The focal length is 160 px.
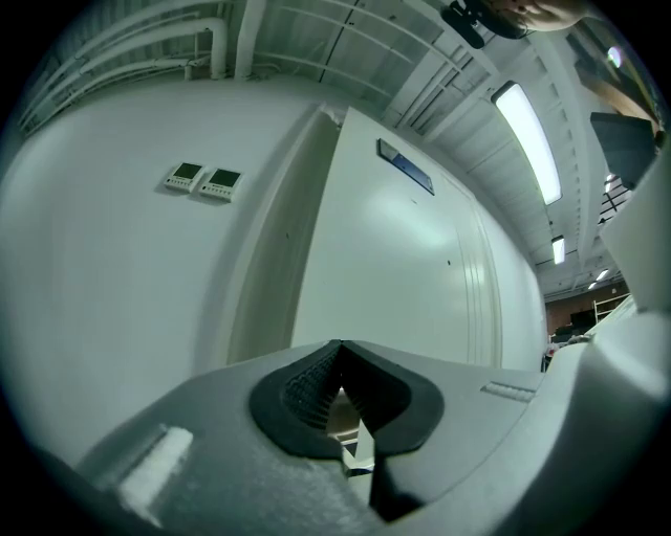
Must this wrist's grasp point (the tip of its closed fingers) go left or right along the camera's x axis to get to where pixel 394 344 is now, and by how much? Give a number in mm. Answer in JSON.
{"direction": "right", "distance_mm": 100}

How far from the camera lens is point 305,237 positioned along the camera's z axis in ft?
0.899

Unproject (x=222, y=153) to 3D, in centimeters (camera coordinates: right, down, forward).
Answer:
(-29.5, -29.1, 30.7)

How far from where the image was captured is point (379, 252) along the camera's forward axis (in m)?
0.303

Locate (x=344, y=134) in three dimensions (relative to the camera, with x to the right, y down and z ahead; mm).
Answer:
(23, -370, 372)

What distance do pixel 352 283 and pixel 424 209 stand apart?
1.179 ft

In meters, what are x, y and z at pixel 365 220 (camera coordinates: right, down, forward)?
(0.059, -0.090, 0.310)

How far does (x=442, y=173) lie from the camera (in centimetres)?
66.0

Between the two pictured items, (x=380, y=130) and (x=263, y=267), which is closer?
(x=263, y=267)

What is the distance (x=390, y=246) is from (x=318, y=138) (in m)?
0.429

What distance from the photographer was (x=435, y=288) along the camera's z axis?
1.172 feet

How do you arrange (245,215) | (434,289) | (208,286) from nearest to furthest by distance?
(208,286) < (245,215) < (434,289)

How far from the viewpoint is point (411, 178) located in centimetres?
46.2

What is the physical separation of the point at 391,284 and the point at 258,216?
0.995 ft

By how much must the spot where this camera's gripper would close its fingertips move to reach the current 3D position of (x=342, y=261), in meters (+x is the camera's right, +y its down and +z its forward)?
(0.002, -0.059, 0.153)

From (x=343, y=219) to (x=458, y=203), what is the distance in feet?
2.297

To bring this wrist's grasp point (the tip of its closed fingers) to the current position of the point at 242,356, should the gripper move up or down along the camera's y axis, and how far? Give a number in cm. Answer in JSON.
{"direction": "down", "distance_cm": 10.3}

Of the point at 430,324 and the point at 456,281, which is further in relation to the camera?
the point at 456,281

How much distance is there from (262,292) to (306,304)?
0.332 ft

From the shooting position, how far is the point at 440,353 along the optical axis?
308 millimetres

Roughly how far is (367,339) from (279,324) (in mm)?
153

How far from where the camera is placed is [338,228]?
0.276 meters

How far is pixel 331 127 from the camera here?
1.591ft

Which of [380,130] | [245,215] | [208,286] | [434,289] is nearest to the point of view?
[208,286]

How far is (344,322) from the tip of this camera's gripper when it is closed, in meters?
0.130

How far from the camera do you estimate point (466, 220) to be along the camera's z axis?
60.3 centimetres

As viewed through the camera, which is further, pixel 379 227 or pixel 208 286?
pixel 379 227
